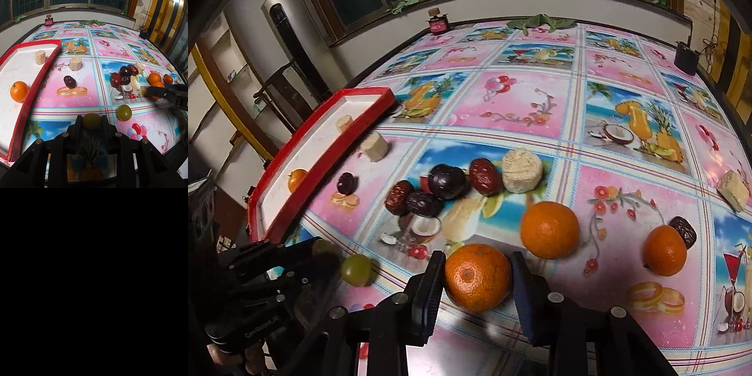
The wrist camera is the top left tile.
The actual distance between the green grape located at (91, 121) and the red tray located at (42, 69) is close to 12.2 cm.
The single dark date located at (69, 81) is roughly 1.8 cm across.
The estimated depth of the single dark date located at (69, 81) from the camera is 14.7 cm.
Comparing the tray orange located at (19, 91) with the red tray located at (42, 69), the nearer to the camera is the tray orange.
